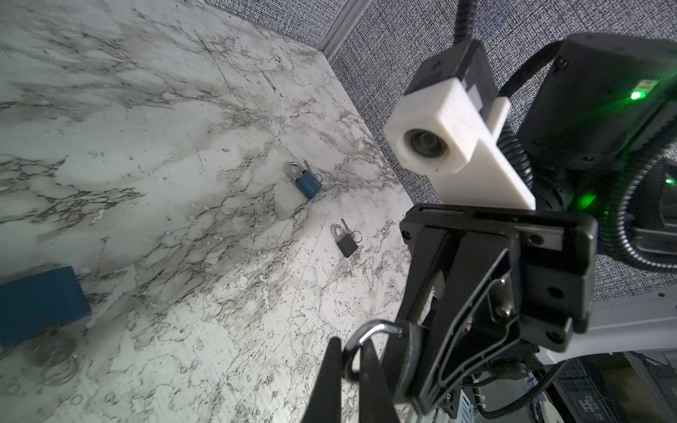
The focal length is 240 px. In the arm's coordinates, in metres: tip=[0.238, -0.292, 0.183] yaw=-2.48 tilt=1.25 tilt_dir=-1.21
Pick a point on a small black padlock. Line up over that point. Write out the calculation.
Small black padlock: at (346, 244)
Spot straight below the gripper: (346, 354)
Gap right in the picture ≈ 0.152 m
Gap up in the picture ≈ 0.189 m
Picture right, in the arm's axes = (cos(yaw), sin(yaw)) = (cos(-2.48), sin(-2.48)) = (-0.789, -0.614)
Picture up, in the arm's axes = (-sin(yaw), cos(yaw)) = (0.614, -0.789)
Move = gap right × picture right + gap up × picture up = 0.152 × (-0.789, -0.614) + 0.189 × (0.614, -0.789) = (-0.004, -0.242) m
Goal = tip + move = (0.238, -0.292) + (-0.004, -0.242) = (0.234, -0.534) m
Distance to move = √((-0.004)² + (-0.242)²) = 0.242 m
Lined up before the move (within 0.02 m)? 0.242 ≥ 0.02, so no
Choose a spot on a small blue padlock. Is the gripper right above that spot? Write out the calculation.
Small blue padlock: at (309, 185)
Spot straight below the gripper: (346, 354)
Gap right in the picture ≈ 0.066 m (measured parallel to the ground, though from here the point appears left of the landing spot)
Gap up in the picture ≈ 0.253 m
Picture right, in the arm's axes = (cos(yaw), sin(yaw)) = (cos(-2.48), sin(-2.48)) = (-0.789, -0.614)
Picture up, in the arm's axes = (-sin(yaw), cos(yaw)) = (0.614, -0.789)
Move = gap right × picture right + gap up × picture up = 0.066 × (-0.789, -0.614) + 0.253 × (0.614, -0.789) = (0.103, -0.240) m
Goal = tip + move = (0.238, -0.292) + (0.103, -0.240) = (0.341, -0.532) m
Distance to move = √(0.103² + (-0.240)²) = 0.261 m
Lined up (within 0.02 m)? 0.261 ≥ 0.02, so no
